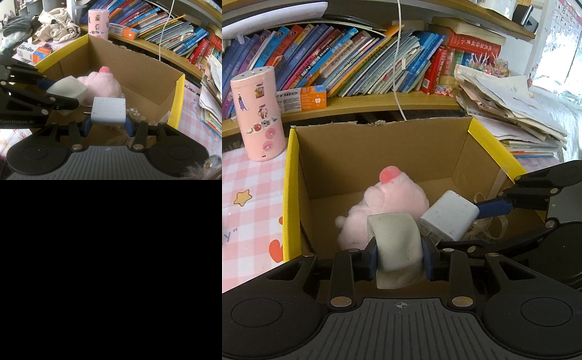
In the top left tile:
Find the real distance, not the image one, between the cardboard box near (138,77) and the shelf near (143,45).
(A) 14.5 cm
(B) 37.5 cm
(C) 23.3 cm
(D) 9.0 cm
C
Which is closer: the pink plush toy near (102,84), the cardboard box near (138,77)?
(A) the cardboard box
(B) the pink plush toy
B
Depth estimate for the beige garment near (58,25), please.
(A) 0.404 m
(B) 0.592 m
A
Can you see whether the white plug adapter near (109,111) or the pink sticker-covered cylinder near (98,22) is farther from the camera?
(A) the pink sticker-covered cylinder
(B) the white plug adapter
A
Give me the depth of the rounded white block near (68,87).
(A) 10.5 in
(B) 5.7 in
B
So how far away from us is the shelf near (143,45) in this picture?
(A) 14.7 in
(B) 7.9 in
A
